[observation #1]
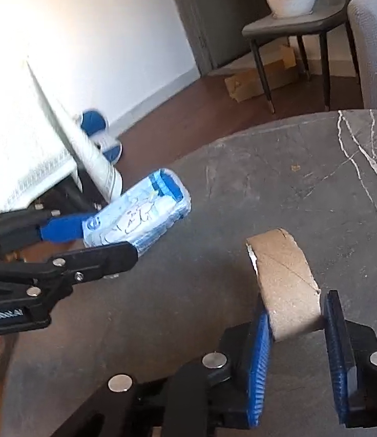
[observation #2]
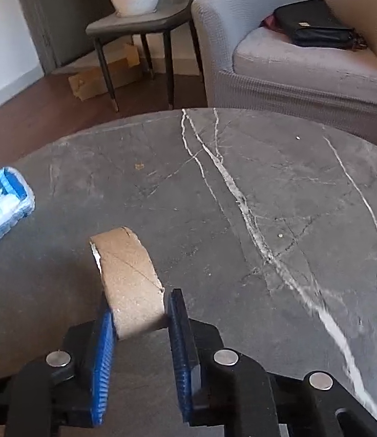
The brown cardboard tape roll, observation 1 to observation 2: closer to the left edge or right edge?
Left edge.
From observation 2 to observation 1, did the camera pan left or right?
Left.
